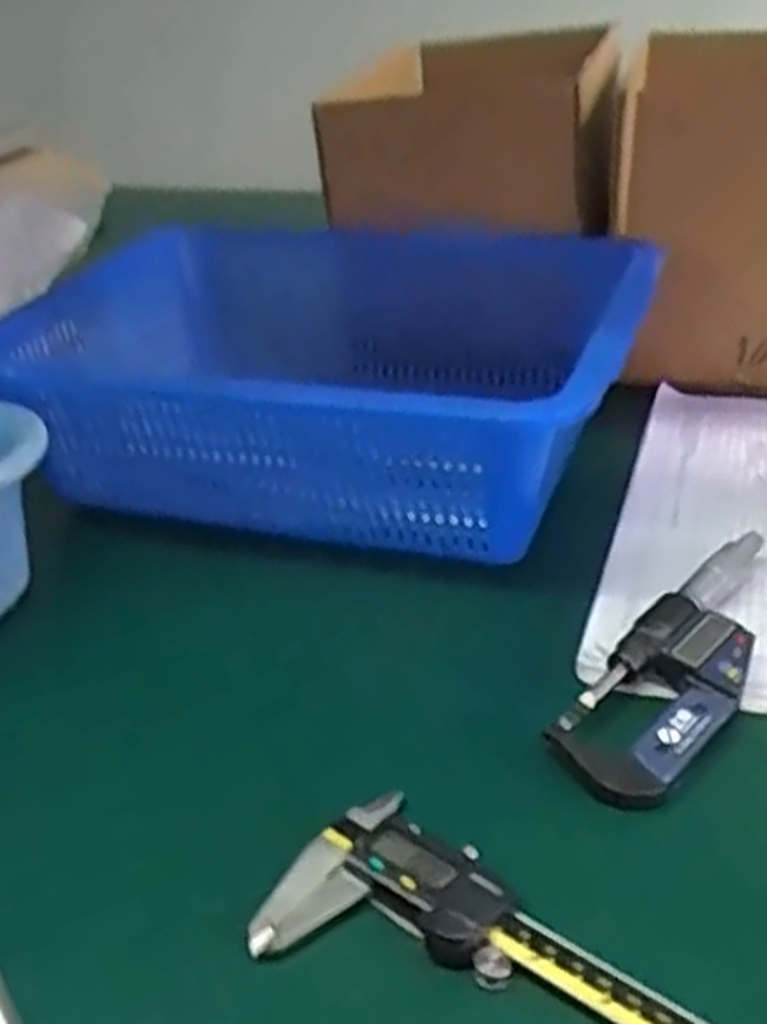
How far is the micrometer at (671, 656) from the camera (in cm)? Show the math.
Edges: (763, 541), (572, 773)
Real size ~ 13.0 cm
Apparent size = sqrt((763 - 572)**2 + (773 - 541)**2) = 301 px
Focal length ~ 1080 px
Distance from the camera = focal length * real size / apparent size = 1080 * 13.0 / 301 = 46.6 cm
